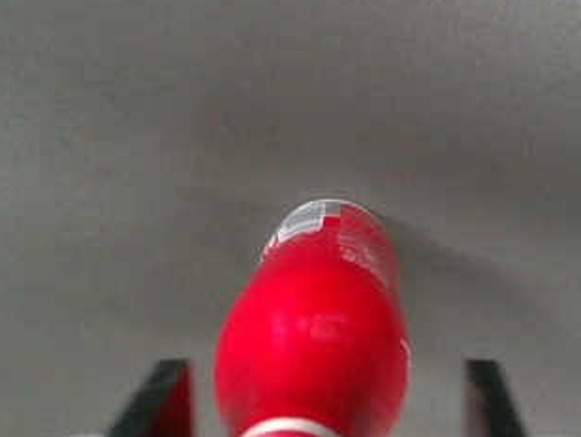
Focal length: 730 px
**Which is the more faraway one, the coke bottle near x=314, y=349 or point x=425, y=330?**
point x=425, y=330

